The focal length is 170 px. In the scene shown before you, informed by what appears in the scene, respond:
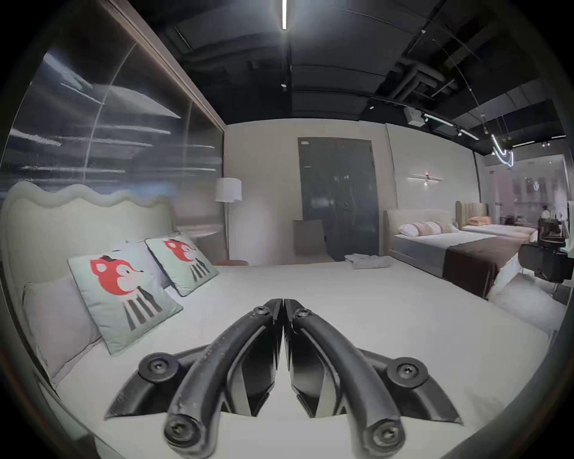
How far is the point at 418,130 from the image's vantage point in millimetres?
2733

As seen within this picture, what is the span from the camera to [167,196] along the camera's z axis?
136.6cm

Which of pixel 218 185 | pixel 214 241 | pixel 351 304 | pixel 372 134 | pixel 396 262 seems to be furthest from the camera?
pixel 372 134

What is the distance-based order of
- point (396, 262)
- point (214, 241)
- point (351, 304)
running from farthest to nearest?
point (214, 241) → point (396, 262) → point (351, 304)

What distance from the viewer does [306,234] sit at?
2043 millimetres

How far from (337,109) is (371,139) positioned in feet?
2.971

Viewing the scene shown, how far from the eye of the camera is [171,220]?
1.333 metres

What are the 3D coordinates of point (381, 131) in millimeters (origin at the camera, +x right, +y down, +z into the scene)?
(1933, -2013, 2773)

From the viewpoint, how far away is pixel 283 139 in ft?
9.182

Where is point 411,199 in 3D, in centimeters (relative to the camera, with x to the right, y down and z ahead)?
(250.0, -60.8, 282.0)

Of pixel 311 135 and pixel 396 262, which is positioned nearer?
pixel 396 262

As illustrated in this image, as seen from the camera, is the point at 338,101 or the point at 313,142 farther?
the point at 313,142

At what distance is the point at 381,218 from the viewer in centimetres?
289.4

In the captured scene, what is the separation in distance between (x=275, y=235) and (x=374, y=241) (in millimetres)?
1842

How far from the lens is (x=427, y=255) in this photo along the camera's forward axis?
5.655 ft

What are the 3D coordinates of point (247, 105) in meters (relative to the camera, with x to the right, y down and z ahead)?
(-0.803, -2.452, 2.745)

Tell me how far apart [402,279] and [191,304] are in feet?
3.784

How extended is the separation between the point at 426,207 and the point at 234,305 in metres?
3.914

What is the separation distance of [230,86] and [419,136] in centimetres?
427.2

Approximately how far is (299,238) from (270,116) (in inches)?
95.27

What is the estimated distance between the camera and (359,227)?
2912mm

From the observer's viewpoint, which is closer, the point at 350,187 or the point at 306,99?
the point at 306,99

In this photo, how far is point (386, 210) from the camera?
9.436 feet
